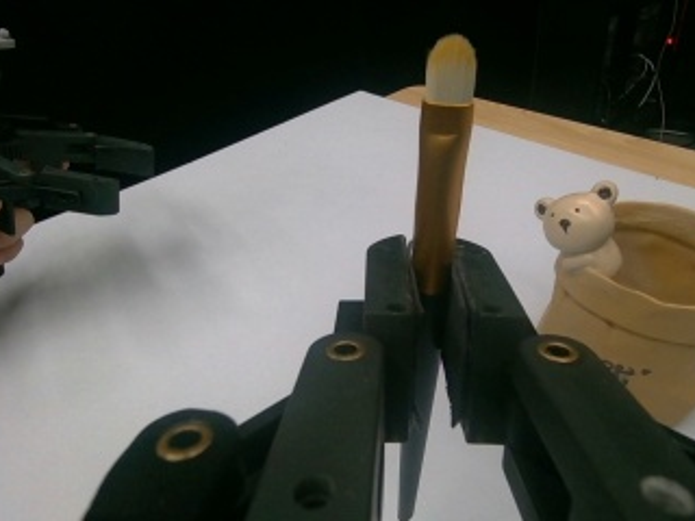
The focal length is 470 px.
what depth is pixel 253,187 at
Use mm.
Approx. 471 millimetres.

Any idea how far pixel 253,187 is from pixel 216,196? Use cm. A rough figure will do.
Approx. 4 centimetres.

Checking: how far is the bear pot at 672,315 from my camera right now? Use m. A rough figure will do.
Approx. 0.16 metres.

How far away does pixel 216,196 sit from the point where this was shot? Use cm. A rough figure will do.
Approx. 47 centimetres.

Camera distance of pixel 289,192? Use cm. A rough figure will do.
Approx. 45 centimetres.

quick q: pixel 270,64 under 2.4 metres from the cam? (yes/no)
Yes.

